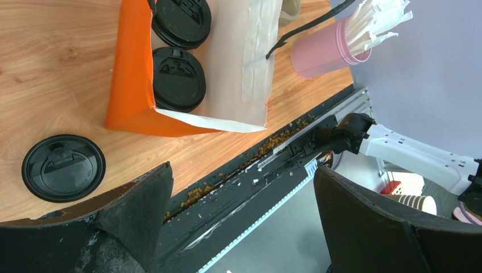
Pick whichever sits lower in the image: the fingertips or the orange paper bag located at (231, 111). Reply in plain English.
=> The fingertips are lower in the image.
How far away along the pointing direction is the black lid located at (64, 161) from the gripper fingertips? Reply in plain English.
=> Projected onto the approach axis, the distance from the fingertips to the black lid located at (64, 161) comes to 10.4 centimeters.
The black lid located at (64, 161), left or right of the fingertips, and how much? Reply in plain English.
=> The arm's lateral step to align the jaws with the black lid located at (64, 161) is 24.7 centimeters left.
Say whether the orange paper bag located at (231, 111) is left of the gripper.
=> yep
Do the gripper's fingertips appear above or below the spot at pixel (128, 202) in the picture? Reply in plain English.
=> The gripper's fingertips appear above the spot at pixel (128, 202) in the picture.
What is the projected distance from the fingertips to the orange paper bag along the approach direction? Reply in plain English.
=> Moving straight along its axis, the tool tip reaches the level of the orange paper bag after 12.9 centimeters.
